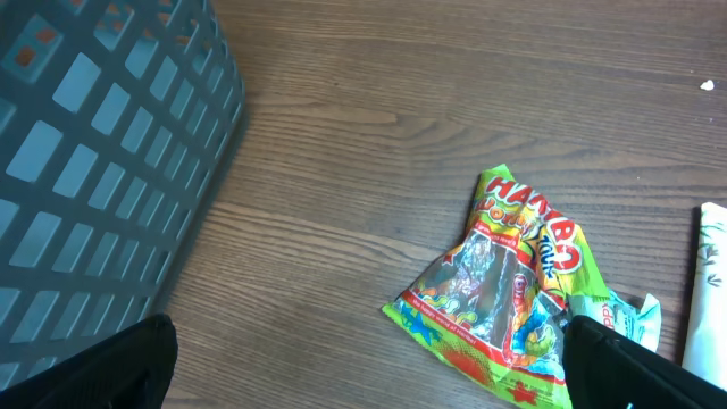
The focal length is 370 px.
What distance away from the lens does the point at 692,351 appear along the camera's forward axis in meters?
0.268

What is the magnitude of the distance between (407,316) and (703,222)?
251 millimetres

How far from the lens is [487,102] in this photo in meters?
0.358

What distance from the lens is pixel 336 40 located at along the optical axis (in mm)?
398

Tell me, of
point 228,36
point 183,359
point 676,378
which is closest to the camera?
point 676,378

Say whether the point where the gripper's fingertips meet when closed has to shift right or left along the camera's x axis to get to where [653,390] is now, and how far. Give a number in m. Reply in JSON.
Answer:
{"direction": "right", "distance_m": 0.048}

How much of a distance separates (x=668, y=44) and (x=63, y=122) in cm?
49.3

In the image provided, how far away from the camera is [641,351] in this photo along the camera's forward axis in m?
0.068

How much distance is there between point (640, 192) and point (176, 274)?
16.32 inches

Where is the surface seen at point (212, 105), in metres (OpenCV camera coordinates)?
(-0.117, -0.077, 0.282)

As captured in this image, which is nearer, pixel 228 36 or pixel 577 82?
pixel 577 82

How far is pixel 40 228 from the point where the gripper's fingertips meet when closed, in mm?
173

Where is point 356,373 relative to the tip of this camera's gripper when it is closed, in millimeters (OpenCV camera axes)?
(-7, 100, 199)

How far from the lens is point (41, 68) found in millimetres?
155

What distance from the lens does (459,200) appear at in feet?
1.082

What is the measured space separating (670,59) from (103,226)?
1.621ft

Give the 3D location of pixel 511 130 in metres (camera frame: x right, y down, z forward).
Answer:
(0.137, -0.071, 0.346)

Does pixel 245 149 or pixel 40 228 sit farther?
pixel 245 149

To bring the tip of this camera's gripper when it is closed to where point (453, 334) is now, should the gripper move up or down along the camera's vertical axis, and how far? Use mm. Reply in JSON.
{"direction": "down", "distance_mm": 60}

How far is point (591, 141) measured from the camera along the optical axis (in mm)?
336

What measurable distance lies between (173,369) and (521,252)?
248 millimetres

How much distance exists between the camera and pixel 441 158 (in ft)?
1.128

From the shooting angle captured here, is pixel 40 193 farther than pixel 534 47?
No

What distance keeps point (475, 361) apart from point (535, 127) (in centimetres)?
21.8

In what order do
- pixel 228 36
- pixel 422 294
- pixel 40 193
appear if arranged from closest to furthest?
pixel 40 193 → pixel 422 294 → pixel 228 36

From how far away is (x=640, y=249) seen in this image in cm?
30.2

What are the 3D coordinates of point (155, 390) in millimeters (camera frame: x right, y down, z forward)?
(-46, 40, 80)
